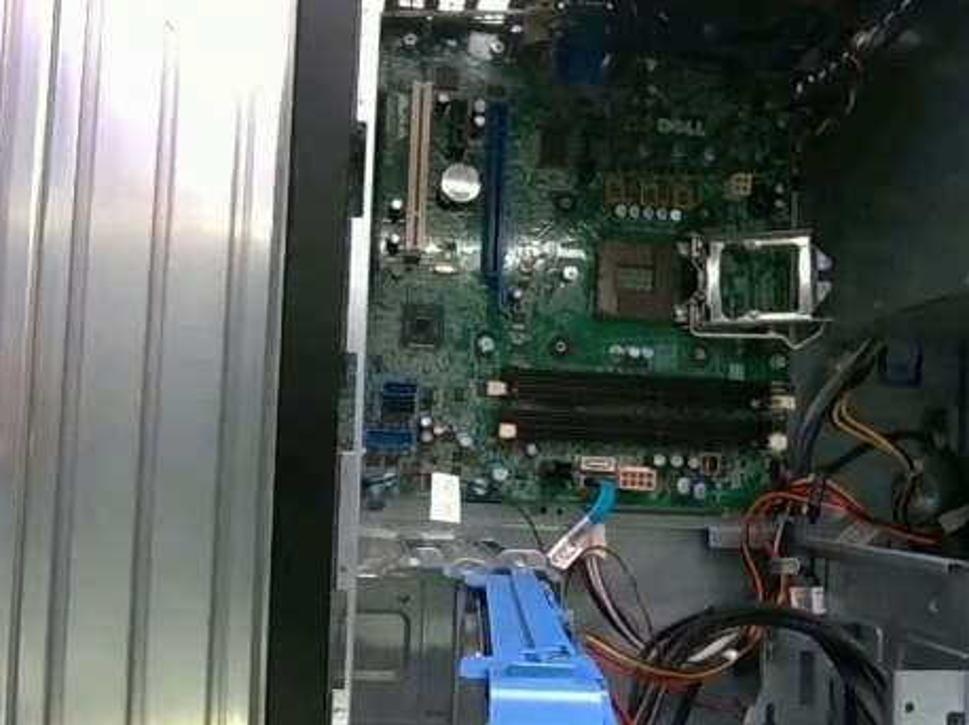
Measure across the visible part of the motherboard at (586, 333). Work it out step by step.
Actual span ≈ 23.9 cm
Edges: (577, 502), (602, 36)
Span in pixels = √((602 - 577)² + (502 - 36)²) = 467 px
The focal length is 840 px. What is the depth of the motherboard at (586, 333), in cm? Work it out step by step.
Depth = focal length × actual span / span in pixels = 840 × 23.9 / 467 = 43.0 cm
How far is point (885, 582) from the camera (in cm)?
35.9
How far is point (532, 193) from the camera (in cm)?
43.7
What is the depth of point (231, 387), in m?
0.432
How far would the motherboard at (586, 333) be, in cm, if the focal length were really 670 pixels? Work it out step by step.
Depth = focal length × actual span / span in pixels = 670 × 23.9 / 467 = 34.3 cm
